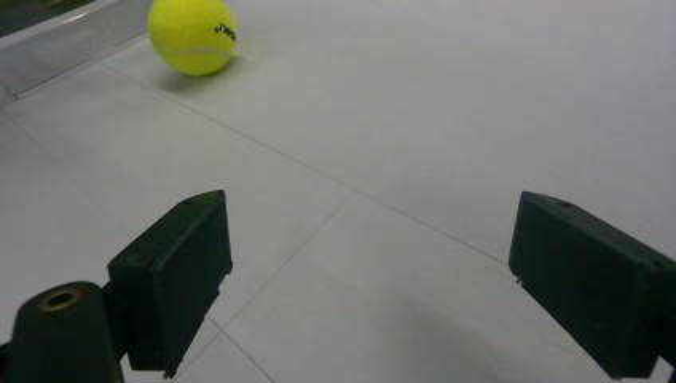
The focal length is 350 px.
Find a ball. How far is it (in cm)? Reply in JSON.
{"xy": [192, 34], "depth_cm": 25.9}
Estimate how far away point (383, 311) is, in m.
0.14
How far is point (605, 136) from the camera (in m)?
0.19
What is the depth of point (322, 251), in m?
0.17
